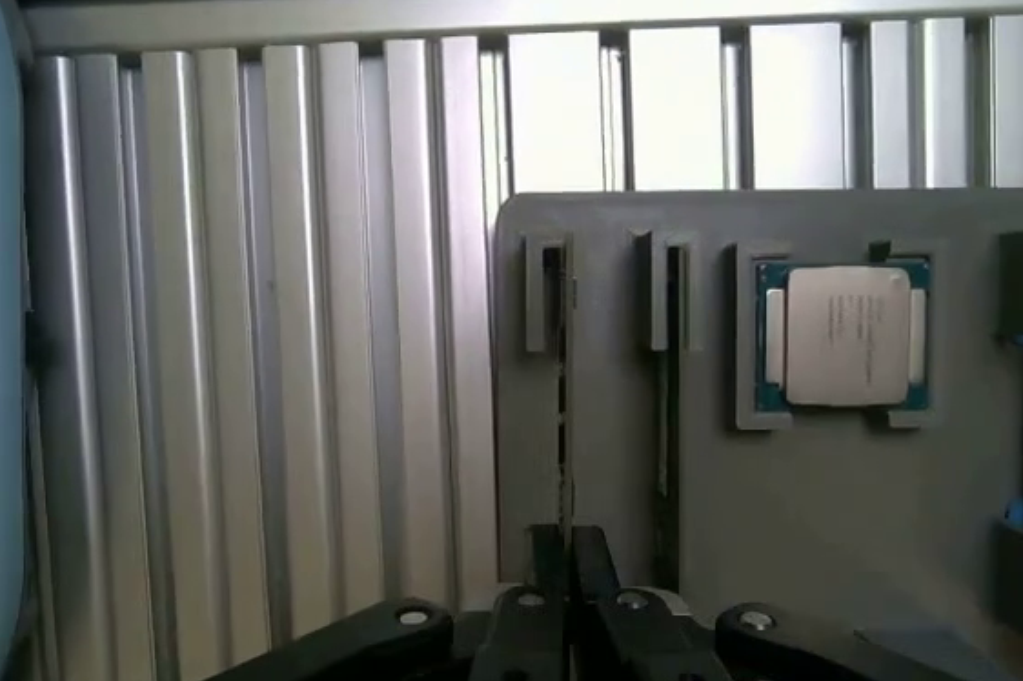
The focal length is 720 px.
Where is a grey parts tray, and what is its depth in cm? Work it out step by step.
Position in the image: (850, 516)
Edges: (499, 413), (1022, 413)
Span in pixels = 1022 - 499 = 523 px
Actual span: about 16.9 cm
Depth = focal length * actual span / span in pixels = 720 * 16.9 / 523 = 23.3 cm
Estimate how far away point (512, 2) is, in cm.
23.5
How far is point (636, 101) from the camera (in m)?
0.235
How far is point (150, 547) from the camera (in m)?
0.243
